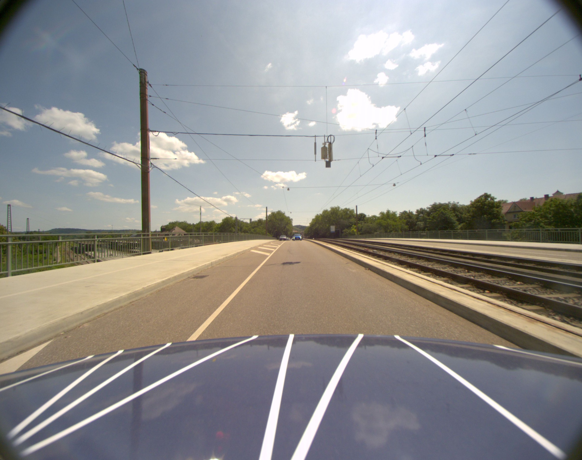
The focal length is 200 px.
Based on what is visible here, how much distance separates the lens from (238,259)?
1269cm

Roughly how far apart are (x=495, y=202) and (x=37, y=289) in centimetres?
7082

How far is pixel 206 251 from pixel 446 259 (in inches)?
565

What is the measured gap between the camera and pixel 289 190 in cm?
2785

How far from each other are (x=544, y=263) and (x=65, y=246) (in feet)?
58.0

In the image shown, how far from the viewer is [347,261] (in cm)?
1016

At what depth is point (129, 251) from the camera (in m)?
10.3

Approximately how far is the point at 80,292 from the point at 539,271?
41.3ft

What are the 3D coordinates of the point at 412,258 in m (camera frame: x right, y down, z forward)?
(5.75, 1.25, 9.77)

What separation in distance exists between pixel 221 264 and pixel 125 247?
4704mm

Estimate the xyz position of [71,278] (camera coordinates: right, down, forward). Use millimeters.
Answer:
(-6969, 1457, 6457)

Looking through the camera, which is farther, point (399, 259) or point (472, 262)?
point (399, 259)

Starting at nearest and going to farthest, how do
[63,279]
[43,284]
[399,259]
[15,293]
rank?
1. [15,293]
2. [43,284]
3. [63,279]
4. [399,259]

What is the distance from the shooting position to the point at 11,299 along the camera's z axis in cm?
450

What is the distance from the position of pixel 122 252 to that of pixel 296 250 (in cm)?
1141

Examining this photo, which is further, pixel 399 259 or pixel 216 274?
pixel 399 259

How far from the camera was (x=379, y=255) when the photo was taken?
11487 mm

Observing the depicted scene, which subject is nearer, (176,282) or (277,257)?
(176,282)

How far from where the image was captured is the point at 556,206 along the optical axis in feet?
107

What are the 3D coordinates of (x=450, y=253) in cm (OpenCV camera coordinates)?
(874, 118, 1125)

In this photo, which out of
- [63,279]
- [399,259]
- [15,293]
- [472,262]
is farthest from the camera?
[399,259]

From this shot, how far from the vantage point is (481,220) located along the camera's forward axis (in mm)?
49056

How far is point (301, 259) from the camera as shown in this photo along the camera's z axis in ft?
37.9
